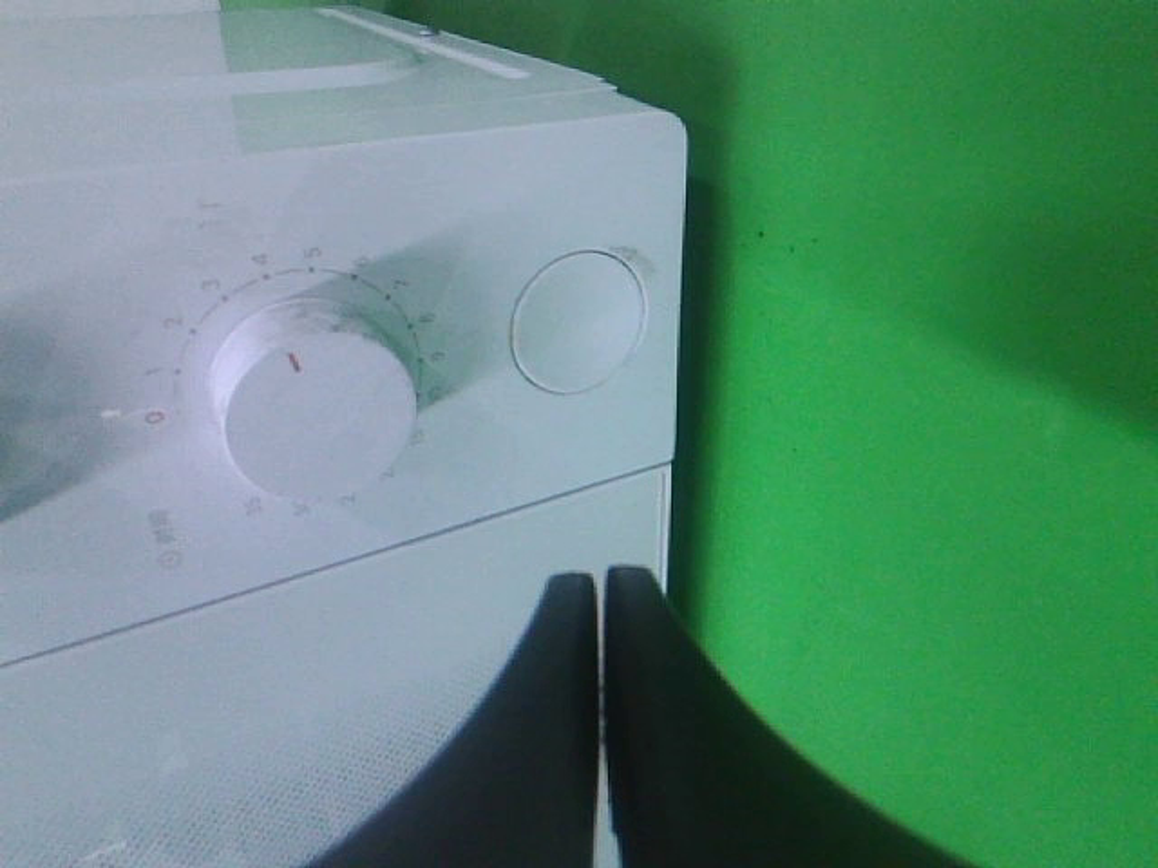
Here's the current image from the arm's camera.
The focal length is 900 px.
Give the pixel coordinates of the round button.
column 576, row 320

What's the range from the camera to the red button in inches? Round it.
not found

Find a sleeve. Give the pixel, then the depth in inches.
not visible

